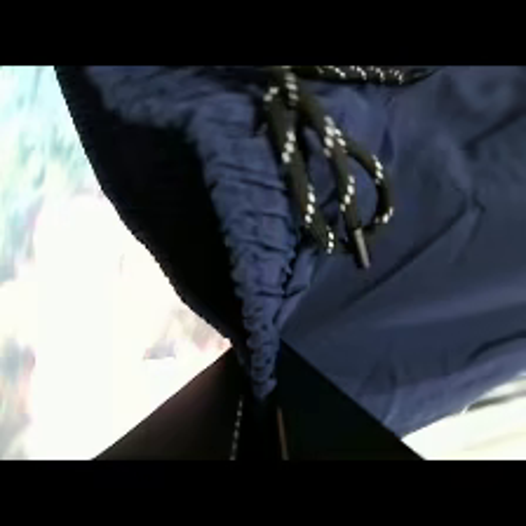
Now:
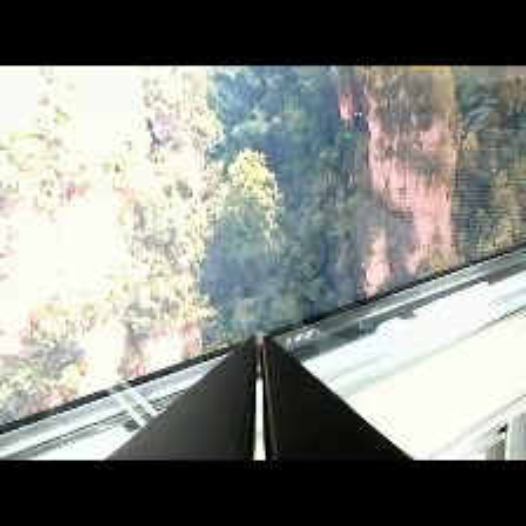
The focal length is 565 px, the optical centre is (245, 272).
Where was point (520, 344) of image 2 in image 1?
out of view
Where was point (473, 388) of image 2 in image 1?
out of view
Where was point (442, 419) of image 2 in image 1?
out of view
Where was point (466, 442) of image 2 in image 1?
out of view
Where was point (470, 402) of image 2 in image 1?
out of view
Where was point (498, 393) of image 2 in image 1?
out of view
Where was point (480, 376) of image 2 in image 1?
out of view
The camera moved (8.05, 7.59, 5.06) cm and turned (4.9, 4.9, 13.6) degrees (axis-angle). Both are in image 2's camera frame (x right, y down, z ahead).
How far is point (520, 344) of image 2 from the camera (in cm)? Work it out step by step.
Match in image 1: out of view, so can't triangulate
Depth ≈ 49.8 cm
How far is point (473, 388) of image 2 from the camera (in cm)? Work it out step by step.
Match in image 1: out of view, so can't triangulate
Depth ≈ 46.9 cm
